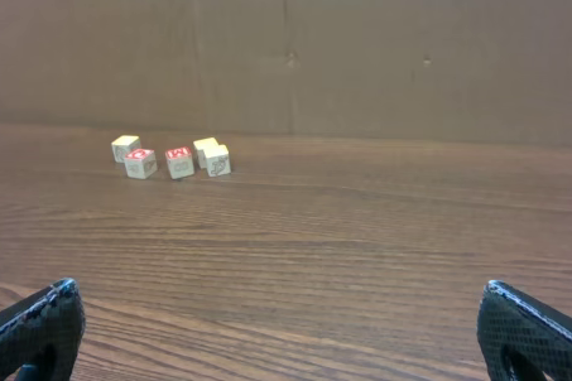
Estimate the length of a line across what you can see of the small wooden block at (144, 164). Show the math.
Physical size ≈ 4.1 cm
Endpoints: (125, 164), (157, 164)
Size in the image = 157 - 125 = 32 px
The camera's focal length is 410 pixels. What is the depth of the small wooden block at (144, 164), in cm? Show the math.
Depth = focal length × physical size / size in the image = 410 × 4.1 / 32 = 52.5 cm
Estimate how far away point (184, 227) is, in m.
0.446
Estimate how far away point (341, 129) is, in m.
0.633
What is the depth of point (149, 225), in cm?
45.6
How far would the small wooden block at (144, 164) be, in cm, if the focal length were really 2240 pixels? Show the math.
Depth = focal length × physical size / size in the image = 2240 × 4.1 / 32 = 287.0 cm
